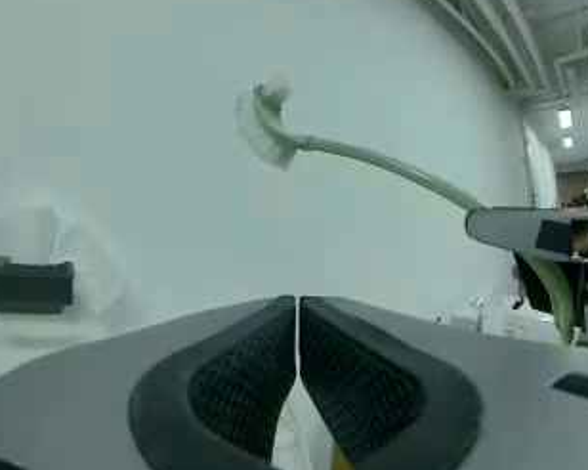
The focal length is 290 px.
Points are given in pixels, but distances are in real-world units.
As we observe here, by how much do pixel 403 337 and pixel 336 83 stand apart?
1.15 meters

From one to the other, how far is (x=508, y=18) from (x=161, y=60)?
2.78m

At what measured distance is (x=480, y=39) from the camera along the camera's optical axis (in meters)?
1.57

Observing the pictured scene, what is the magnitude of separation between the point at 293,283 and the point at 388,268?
54.1 centimetres

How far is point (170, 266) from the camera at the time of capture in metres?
0.72

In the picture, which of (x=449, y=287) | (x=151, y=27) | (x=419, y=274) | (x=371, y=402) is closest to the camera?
(x=371, y=402)

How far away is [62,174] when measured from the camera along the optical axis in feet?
1.77

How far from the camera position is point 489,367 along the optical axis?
6.4 cm

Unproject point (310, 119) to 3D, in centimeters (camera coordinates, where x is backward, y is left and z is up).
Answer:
(-96.0, -5.8, 40.7)

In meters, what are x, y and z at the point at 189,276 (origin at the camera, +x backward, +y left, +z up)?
(-0.758, 0.272, -0.115)

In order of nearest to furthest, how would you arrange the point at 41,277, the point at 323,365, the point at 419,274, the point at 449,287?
the point at 323,365, the point at 41,277, the point at 419,274, the point at 449,287

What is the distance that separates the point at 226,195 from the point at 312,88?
0.52m

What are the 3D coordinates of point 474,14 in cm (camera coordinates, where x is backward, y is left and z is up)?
(-143.2, -131.6, 147.9)

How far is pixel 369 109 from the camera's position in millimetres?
1162

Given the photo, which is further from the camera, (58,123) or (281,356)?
(58,123)

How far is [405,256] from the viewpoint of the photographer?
1387 mm

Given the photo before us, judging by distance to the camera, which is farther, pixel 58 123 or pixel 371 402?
pixel 58 123

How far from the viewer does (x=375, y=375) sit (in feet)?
0.26

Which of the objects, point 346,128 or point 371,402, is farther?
point 346,128

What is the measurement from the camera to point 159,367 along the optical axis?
7.0cm

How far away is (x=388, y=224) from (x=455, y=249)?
770 millimetres

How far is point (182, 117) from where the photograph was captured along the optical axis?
69.3 cm

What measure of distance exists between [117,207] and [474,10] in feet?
7.74
